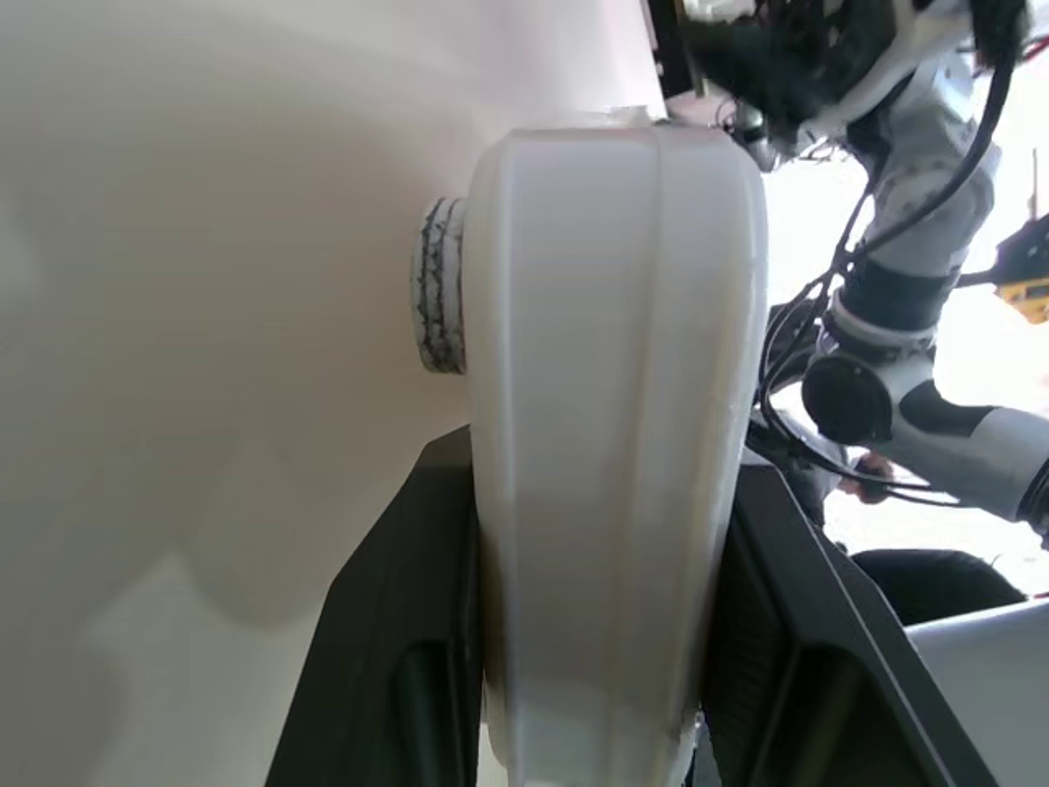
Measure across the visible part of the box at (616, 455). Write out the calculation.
True size ≈ 2.5 cm
Edge pixels: (474, 455), (740, 455)
Size in the image = 740 - 474 = 266 px
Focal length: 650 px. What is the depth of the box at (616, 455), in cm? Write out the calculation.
Distance from the camera = focal length × true size / size in the image = 650 × 2.5 / 266 = 6.1 cm
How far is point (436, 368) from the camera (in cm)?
6.9
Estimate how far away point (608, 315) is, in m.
0.06
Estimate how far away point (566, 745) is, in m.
0.07
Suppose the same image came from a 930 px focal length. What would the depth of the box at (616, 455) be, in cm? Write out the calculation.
Distance from the camera = focal length × true size / size in the image = 930 × 2.5 / 266 = 8.7 cm
